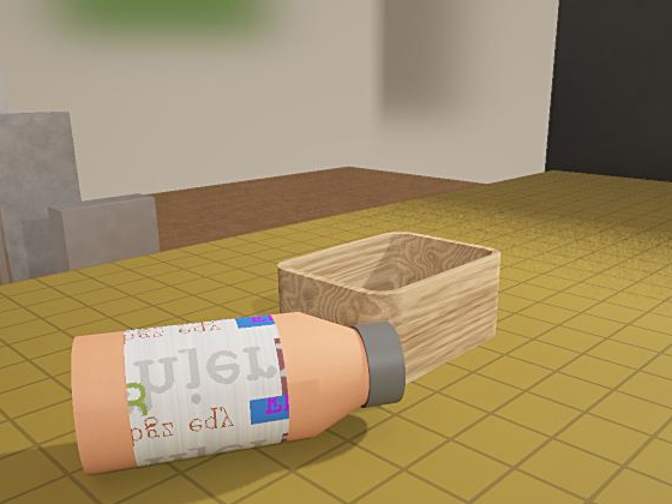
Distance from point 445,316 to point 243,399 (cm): 11
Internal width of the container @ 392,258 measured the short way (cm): 6
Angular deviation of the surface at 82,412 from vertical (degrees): 20
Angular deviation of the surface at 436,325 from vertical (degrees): 0
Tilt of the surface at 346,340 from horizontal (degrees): 36
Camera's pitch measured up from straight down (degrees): 75
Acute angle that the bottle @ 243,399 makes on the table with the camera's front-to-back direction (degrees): 74
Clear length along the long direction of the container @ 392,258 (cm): 9
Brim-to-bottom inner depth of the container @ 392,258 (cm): 4
